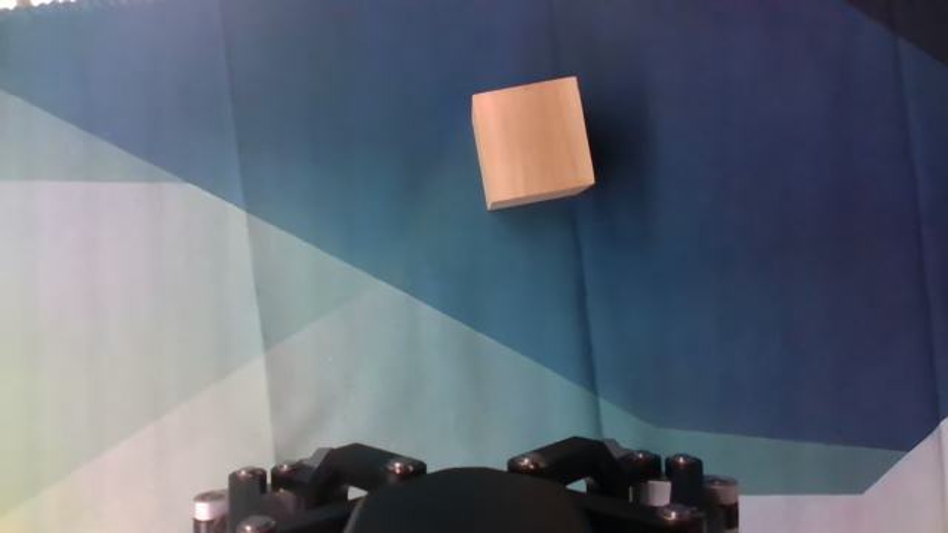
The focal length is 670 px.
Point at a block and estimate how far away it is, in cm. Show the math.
Location: (528, 119)
Opposite edges: (522, 87), (542, 200)
Size in pixels = sqrt((542 - 522)^2 + (200 - 87)^2) = 115 px
True size: about 6.4 cm
Depth = focal length * true size / size in pixels = 670 * 6.4 / 115 = 37.3 cm
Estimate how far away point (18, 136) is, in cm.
42.6
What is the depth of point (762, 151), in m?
0.434
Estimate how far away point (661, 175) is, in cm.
43.3
